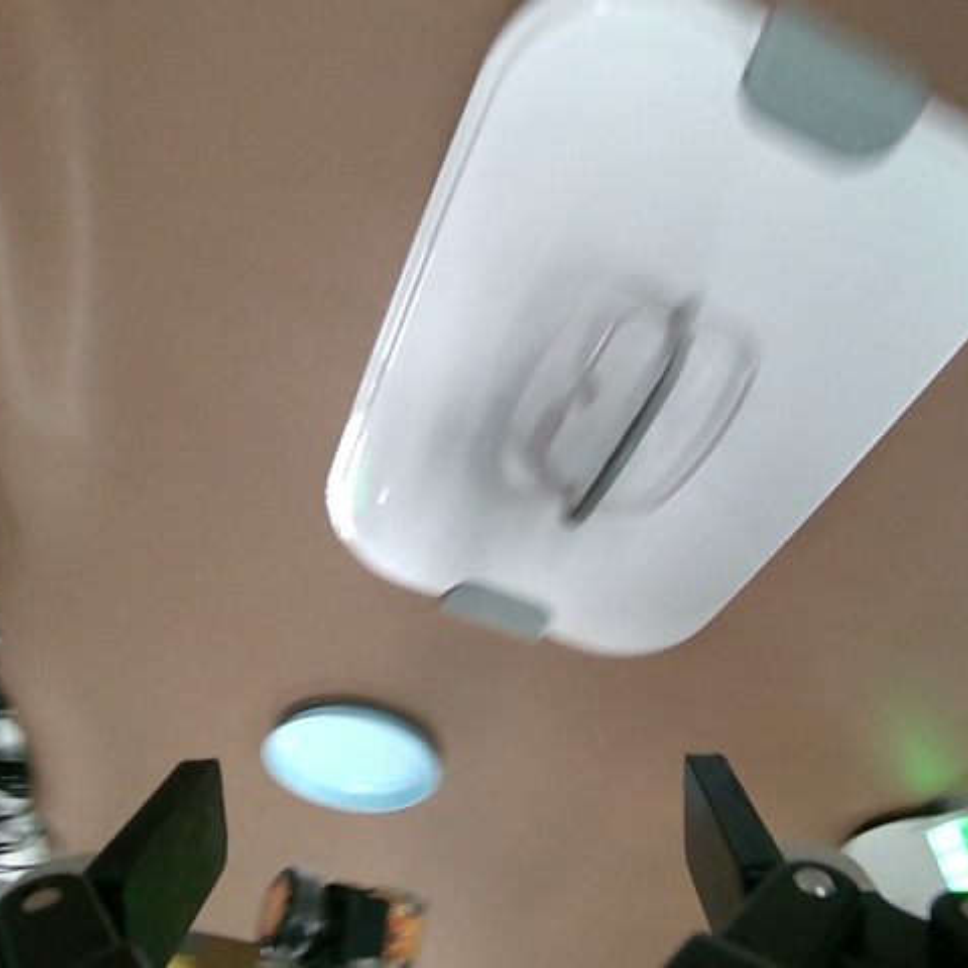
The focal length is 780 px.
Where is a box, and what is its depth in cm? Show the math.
Location: (805, 303)
Edges: (418, 231), (893, 421)
Span in the image = sqrt((893 - 418)^2 + (421 - 231)^2) = 512 px
Physical span ≈ 23.6 cm
Distance = focal length * physical span / span in the image = 780 * 23.6 / 512 = 36.0 cm
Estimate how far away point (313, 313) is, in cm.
52.5
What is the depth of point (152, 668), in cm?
78.5
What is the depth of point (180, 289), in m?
0.521
